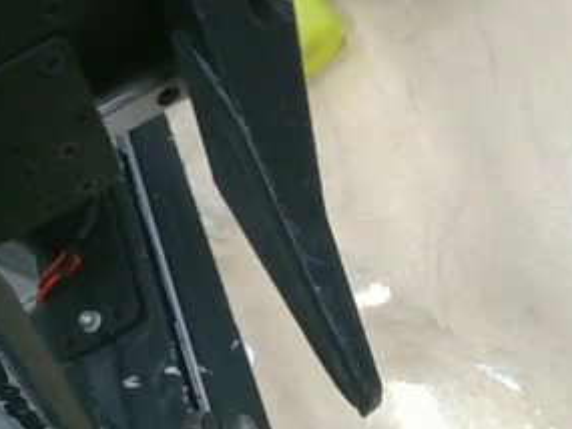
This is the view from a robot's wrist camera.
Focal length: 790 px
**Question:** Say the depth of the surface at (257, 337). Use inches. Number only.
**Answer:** 17.1

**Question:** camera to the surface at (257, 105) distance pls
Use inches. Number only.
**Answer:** 5.4

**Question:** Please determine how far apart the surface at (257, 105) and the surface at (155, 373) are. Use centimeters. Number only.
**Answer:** 34.3

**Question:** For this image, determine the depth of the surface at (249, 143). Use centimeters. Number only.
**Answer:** 13.9

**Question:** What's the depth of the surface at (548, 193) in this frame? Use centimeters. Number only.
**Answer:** 38.9

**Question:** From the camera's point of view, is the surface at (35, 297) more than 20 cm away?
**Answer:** yes

